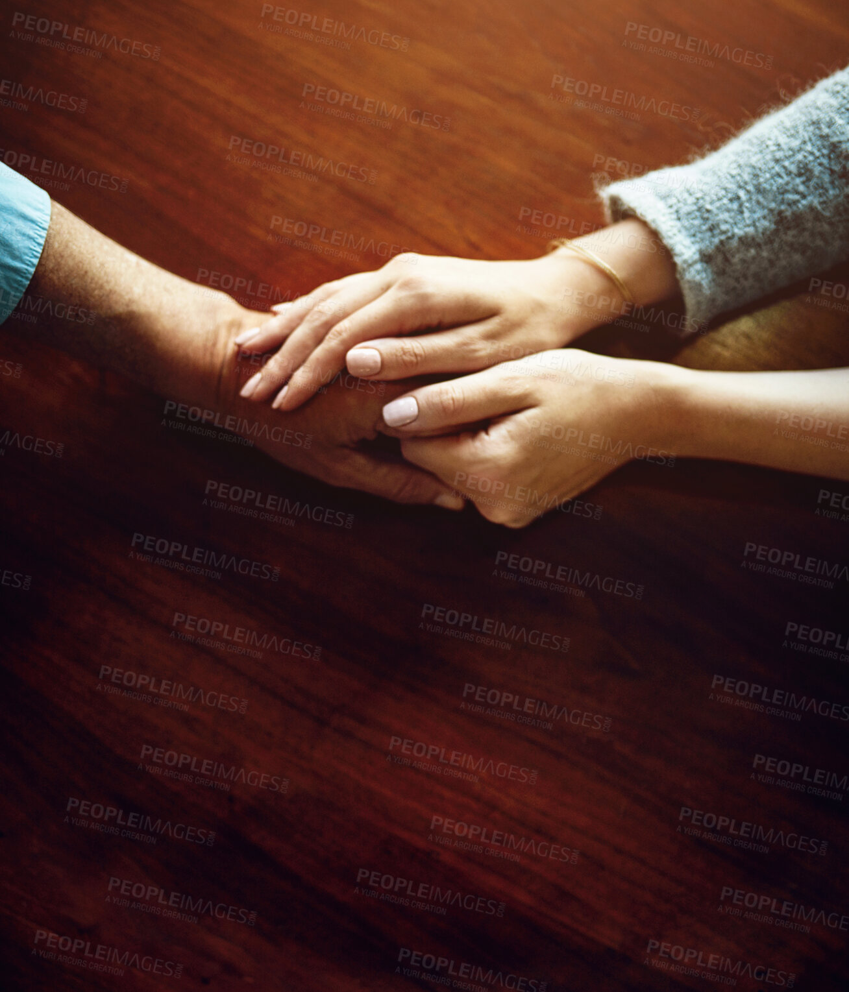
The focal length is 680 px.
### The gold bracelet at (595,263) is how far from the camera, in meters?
0.37 m

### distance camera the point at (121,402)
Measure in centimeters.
38 cm

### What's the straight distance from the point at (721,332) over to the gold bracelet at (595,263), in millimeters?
82 mm

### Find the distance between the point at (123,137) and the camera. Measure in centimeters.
39 cm

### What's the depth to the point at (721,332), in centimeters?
38 cm

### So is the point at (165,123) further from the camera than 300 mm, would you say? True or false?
true

